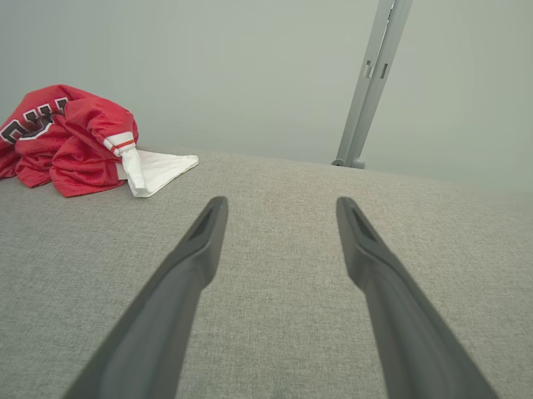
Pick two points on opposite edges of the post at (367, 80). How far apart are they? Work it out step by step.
Actual size ≈ 7.0 cm
Opposite edges: (358, 78), (384, 85)
Apparent size = √((384 - 358)² + (85 - 78)²) = 27 px
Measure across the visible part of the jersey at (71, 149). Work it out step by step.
Actual size ≈ 12.2 cm
Opposite edges: (67, 197), (77, 88)
Apparent size = √((77 - 67)² + (197 - 88)²) = 109 px
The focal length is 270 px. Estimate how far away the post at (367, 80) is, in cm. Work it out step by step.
Depth = focal length × actual size / apparent size = 270 × 7.0 / 27 = 70.0 cm
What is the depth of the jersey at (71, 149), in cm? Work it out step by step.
Depth = focal length × actual size / apparent size = 270 × 12.2 / 109 = 30.2 cm
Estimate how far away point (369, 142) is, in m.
0.764
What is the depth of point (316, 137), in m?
0.742
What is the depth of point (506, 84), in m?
0.676
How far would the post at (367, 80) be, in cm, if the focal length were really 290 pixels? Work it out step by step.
Depth = focal length × actual size / apparent size = 290 × 7.0 / 27 = 75.2 cm
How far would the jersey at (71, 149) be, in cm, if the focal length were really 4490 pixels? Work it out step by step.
Depth = focal length × actual size / apparent size = 4490 × 12.2 / 109 = 502.6 cm
